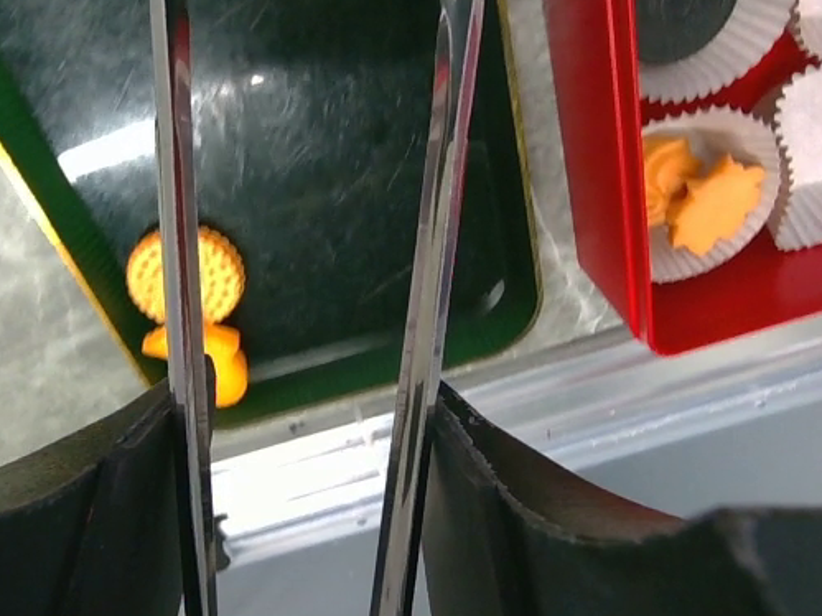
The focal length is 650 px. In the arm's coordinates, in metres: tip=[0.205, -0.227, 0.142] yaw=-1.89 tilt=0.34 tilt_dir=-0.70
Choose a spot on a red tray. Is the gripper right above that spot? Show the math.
Red tray: at (765, 289)
Where the gripper would land: (283, 170)
Error right in the image ≈ 0.197 m
Error up in the image ≈ -0.042 m
Image right, in the arm's axes = (cos(yaw), sin(yaw)) = (cos(-1.89), sin(-1.89)) = (-0.314, -0.949)
Image up, in the arm's axes = (-sin(yaw), cos(yaw)) = (0.949, -0.314)
Move = error right × image right + error up × image up = 0.197 × (-0.314, -0.949) + (-0.042) × (0.949, -0.314) = (-0.102, -0.174) m
New position = tip + move = (0.205, -0.227) + (-0.102, -0.174) = (0.103, -0.401) m
Distance to move = √((-0.102)² + (-0.174)²) = 0.202 m
Lined up (within 0.02 m)? 0.202 ≥ 0.02, so no
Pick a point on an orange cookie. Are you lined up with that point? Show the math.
Orange cookie: at (719, 203)
Where the gripper would land: (283, 170)
Error right in the image ≈ 0.172 m
Error up in the image ≈ -0.008 m
Image right, in the arm's axes = (cos(yaw), sin(yaw)) = (cos(-1.89), sin(-1.89)) = (-0.314, -0.949)
Image up, in the arm's axes = (-sin(yaw), cos(yaw)) = (0.949, -0.314)
Move = error right × image right + error up × image up = 0.172 × (-0.314, -0.949) + (-0.008) × (0.949, -0.314) = (-0.062, -0.161) m
New position = tip + move = (0.205, -0.227) + (-0.062, -0.161) = (0.143, -0.388) m
Distance to move = √((-0.062)² + (-0.161)²) = 0.173 m
Lined up (within 0.02 m)? 0.173 ≥ 0.02, so no
